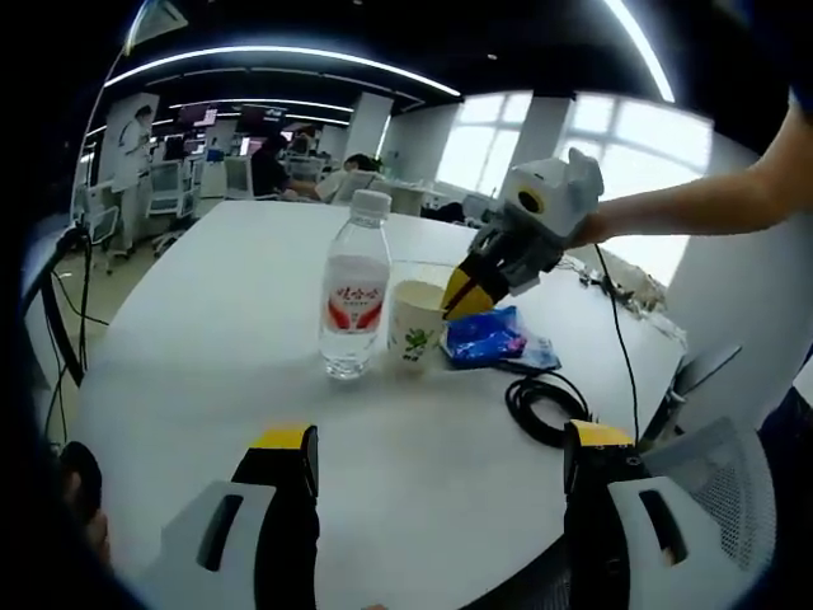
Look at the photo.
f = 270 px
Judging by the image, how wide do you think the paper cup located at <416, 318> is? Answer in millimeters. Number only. 52
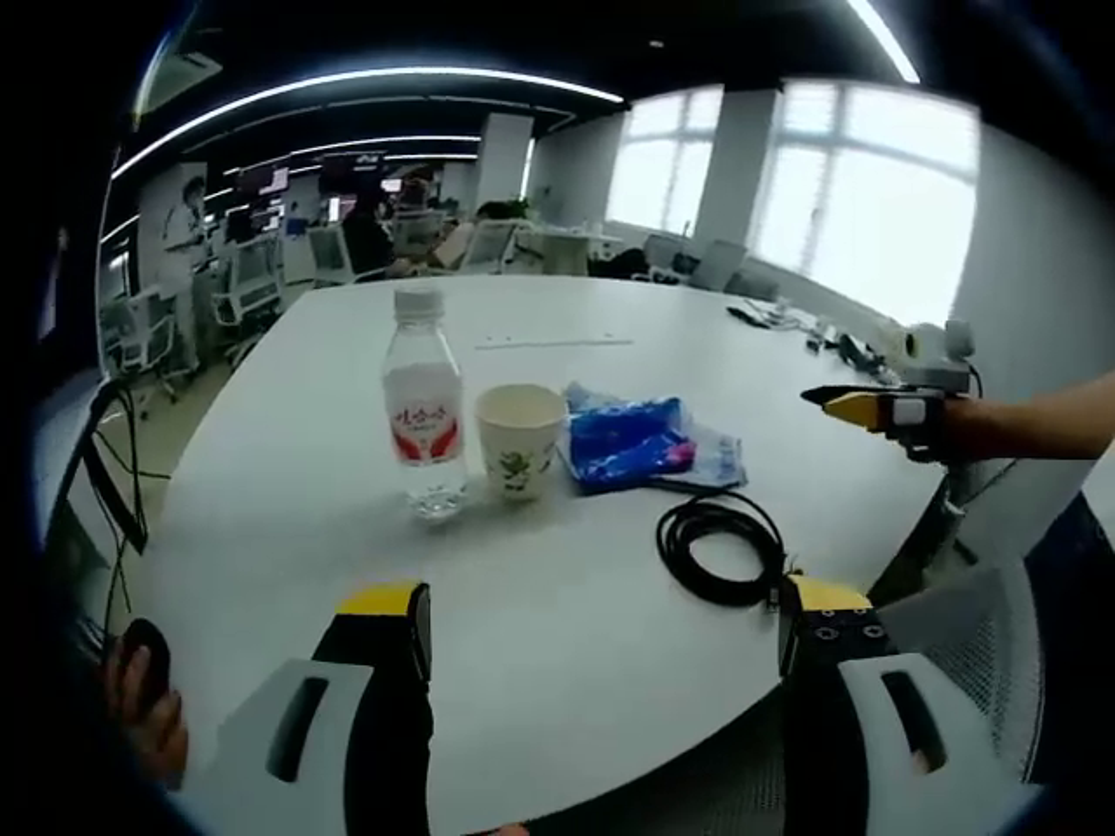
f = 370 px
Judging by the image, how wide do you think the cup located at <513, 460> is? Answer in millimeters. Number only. 56
